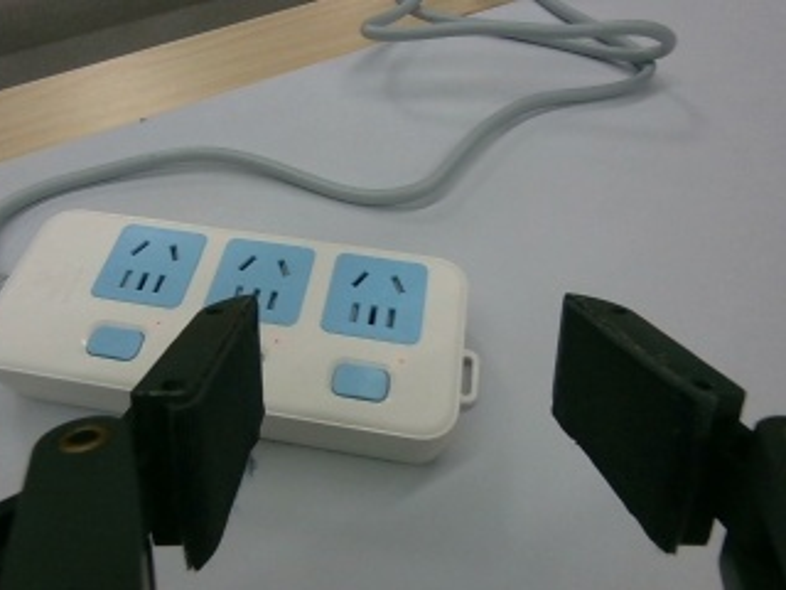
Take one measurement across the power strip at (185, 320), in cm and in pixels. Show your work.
Actual size ≈ 17.6 cm
Endpoints: (3, 290), (478, 369)
Size in pixels = √((478 − 3)² + (369 − 290)²) = 482 px
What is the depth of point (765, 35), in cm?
33.6
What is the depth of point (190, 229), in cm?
20.6
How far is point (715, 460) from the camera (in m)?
0.070
